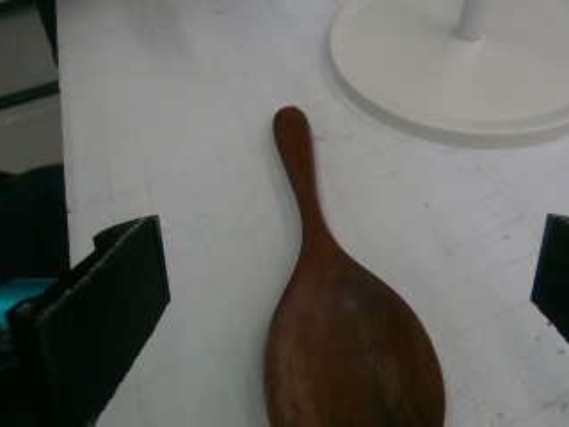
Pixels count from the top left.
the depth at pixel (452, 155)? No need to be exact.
23 cm.
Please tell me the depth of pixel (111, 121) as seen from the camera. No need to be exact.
29 cm.
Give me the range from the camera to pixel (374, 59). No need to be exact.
28 cm.
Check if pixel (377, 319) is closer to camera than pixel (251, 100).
Yes.
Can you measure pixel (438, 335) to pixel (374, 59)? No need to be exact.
20 cm.
